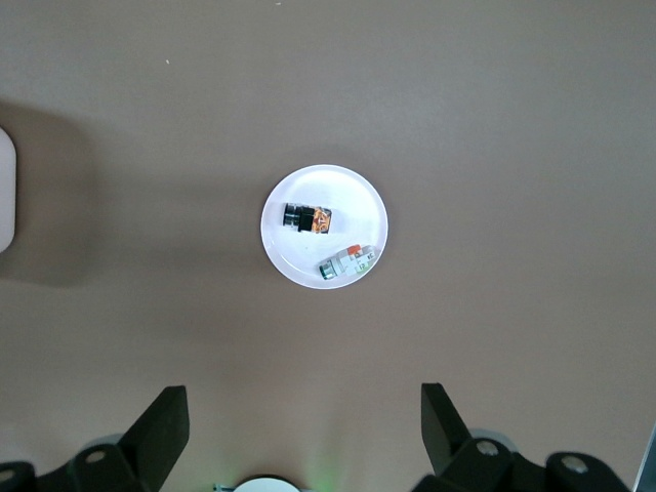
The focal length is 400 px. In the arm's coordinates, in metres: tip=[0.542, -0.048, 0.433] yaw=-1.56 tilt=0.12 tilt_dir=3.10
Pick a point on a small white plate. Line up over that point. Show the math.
Small white plate: at (331, 187)
Going straight down, the gripper lands at: (321, 221)
Error right in the picture ≈ 0.014 m
Error up in the picture ≈ 0.045 m
Picture right, in the arm's axes = (cos(yaw), sin(yaw)) = (cos(-1.56), sin(-1.56)) = (0.011, -1.000)
Picture up, in the arm's axes = (-sin(yaw), cos(yaw)) = (1.000, 0.011)
Move = error right × picture right + error up × picture up = 0.014 × (0.011, -1.000) + 0.045 × (1.000, 0.011) = (0.045, -0.014) m
New position = tip + move = (0.542, -0.048) + (0.045, -0.014) = (0.587, -0.062) m
Distance to move = √(0.045² + (-0.014)²) = 0.047 m
Lined up already (within 0.02 m)? 0.047 ≥ 0.02, so no
